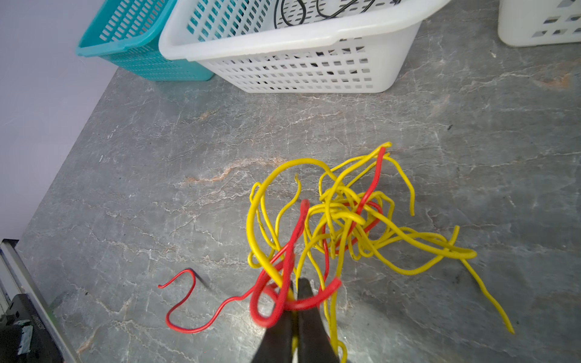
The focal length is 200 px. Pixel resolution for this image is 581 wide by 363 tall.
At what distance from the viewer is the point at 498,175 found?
6.01 inches

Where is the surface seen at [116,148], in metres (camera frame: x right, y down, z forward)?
(-0.350, -0.049, 0.401)

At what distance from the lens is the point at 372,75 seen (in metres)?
0.17

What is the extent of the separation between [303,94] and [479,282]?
0.23 metres

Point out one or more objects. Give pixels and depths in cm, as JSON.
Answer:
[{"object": "bench", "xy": [141, 157], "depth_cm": 35.2}]

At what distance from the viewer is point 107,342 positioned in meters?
0.25

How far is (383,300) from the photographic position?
15.6 cm

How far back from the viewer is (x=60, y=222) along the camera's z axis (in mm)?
394

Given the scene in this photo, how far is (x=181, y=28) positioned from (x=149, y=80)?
0.26 m

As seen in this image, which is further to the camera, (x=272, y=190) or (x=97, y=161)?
(x=97, y=161)

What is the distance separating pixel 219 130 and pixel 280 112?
9.8 centimetres

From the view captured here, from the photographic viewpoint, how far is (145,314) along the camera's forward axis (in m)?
0.24

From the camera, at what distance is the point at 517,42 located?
166 mm

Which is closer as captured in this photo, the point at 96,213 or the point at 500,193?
the point at 500,193

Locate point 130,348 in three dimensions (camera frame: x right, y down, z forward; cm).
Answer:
(-18.8, 18.9, 23.5)

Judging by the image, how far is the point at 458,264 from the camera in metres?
0.14

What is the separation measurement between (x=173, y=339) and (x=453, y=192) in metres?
0.30

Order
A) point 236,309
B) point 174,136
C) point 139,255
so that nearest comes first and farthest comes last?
point 236,309
point 139,255
point 174,136
